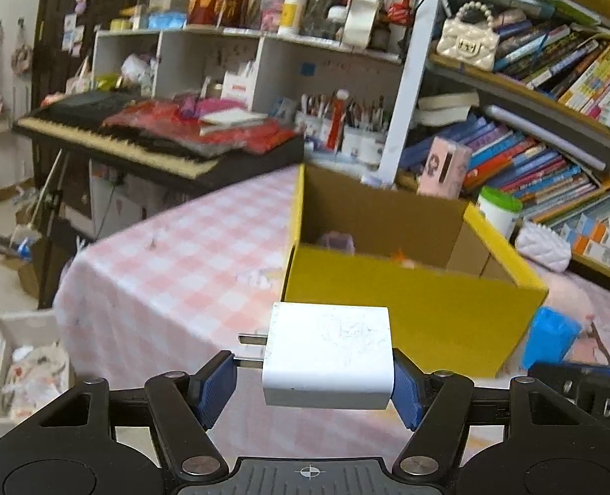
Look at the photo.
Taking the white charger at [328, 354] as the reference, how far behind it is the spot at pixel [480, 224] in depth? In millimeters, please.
about 305 millimetres

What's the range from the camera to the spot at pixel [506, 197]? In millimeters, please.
about 674 millimetres

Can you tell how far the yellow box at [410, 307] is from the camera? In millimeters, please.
about 297 millimetres

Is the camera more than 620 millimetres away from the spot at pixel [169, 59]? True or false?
true

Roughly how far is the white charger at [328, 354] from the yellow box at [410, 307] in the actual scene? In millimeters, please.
about 183 millimetres

